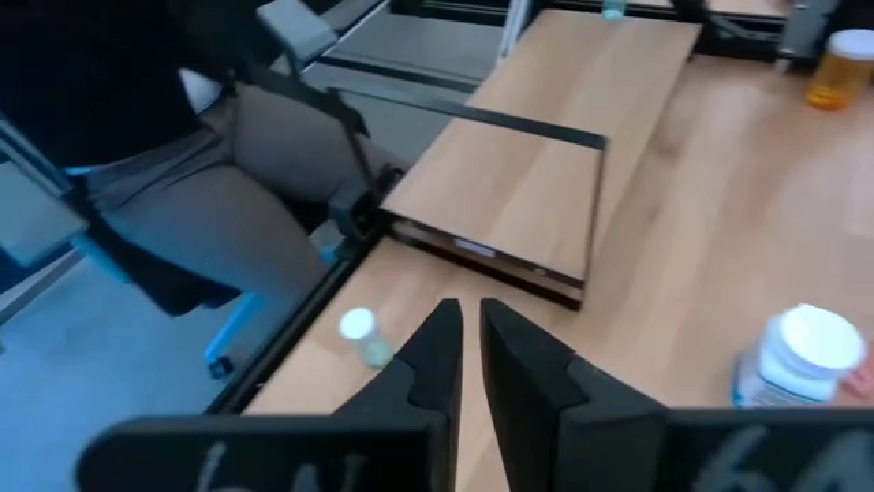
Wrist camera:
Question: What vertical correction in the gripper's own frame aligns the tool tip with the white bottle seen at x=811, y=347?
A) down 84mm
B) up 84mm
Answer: A

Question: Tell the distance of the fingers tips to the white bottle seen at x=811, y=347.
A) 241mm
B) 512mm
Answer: A

